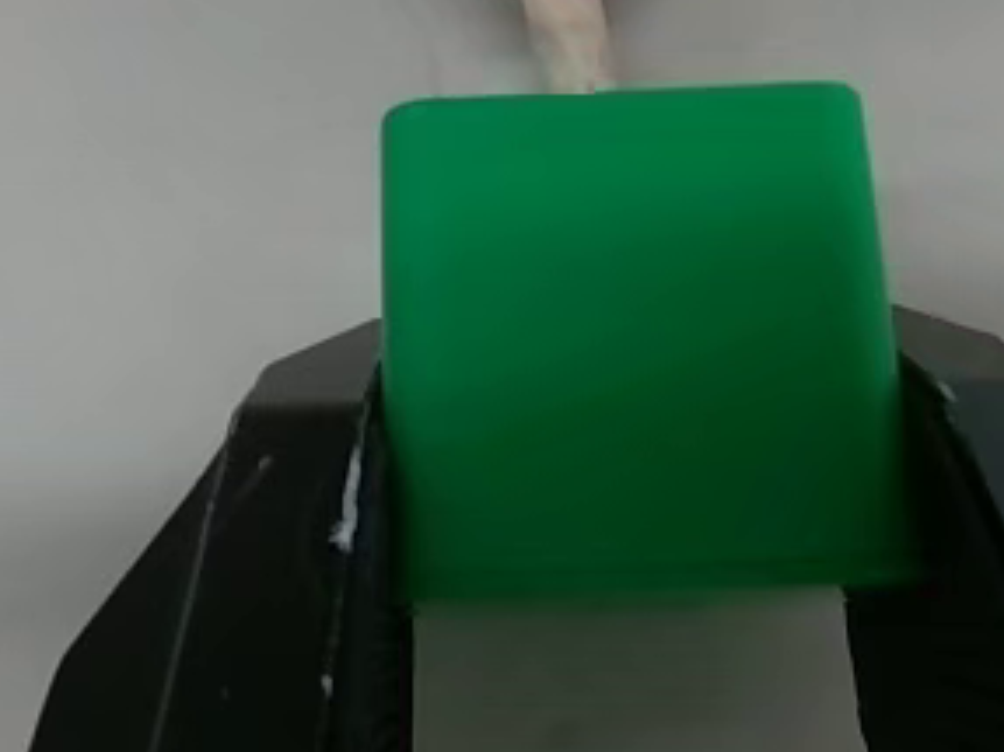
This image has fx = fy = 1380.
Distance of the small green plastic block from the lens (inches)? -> Approximately 3.0 inches.
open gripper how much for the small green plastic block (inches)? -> roughly 1.1 inches
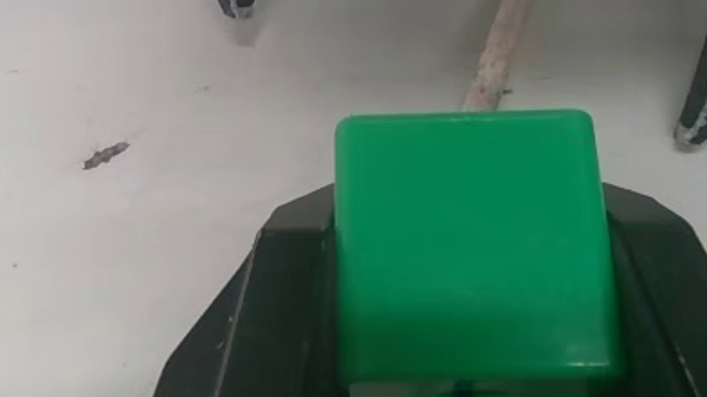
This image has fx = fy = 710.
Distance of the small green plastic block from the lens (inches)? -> Approximately 2.8 inches.
